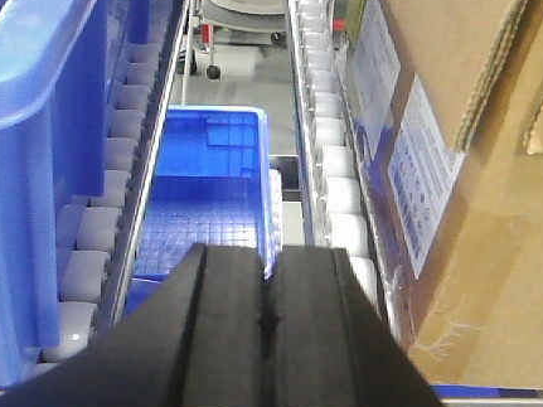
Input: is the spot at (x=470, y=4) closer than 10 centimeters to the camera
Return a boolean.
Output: false
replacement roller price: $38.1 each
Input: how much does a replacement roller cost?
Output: a replacement roller costs $38.1.
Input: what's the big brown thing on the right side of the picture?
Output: a cardboard box
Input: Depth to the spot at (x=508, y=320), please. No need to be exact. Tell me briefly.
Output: Roughly 27 centimeters from the viewpoint.
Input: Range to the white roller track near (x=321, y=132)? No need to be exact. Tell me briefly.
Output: Looks like 46 centimeters.
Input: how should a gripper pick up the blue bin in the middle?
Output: grip it by the rim and lift slowly
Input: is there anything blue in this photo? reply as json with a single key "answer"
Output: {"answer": "yes"}
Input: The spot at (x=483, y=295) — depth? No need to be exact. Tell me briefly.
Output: 26 centimeters or so.
